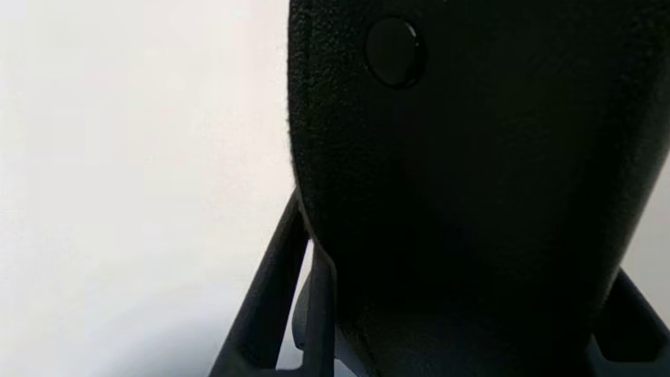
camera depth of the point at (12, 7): 18 cm.
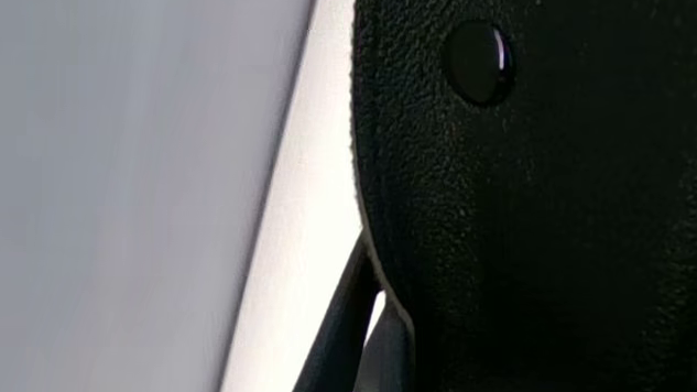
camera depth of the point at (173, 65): 23 cm.
